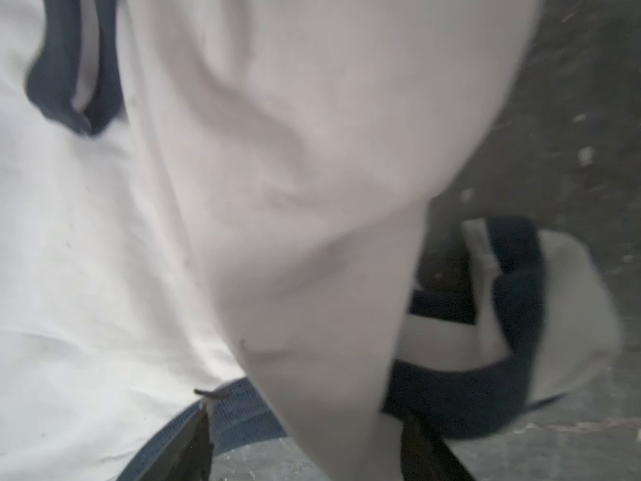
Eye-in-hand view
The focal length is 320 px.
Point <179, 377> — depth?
Somewhere near 14.5 centimetres.

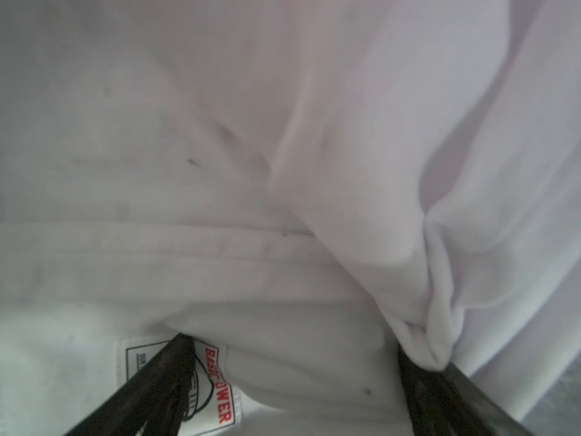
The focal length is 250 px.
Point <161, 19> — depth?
Somewhere near 7.4 centimetres.

